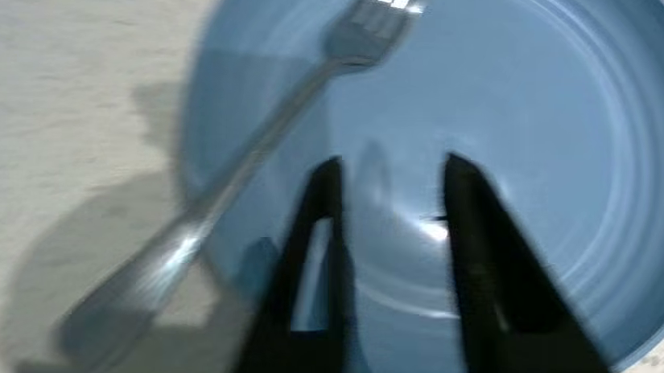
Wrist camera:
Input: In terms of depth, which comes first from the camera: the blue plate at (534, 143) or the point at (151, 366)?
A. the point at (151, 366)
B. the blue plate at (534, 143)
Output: A. the point at (151, 366)
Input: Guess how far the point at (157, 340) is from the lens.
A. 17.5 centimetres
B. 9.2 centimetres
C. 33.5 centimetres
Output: A. 17.5 centimetres
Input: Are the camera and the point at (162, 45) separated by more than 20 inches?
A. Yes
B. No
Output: B. No
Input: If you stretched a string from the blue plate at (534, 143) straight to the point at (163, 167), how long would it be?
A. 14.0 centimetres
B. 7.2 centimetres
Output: A. 14.0 centimetres
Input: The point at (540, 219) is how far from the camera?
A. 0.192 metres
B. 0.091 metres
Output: A. 0.192 metres
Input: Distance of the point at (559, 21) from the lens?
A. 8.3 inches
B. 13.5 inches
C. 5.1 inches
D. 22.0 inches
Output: A. 8.3 inches
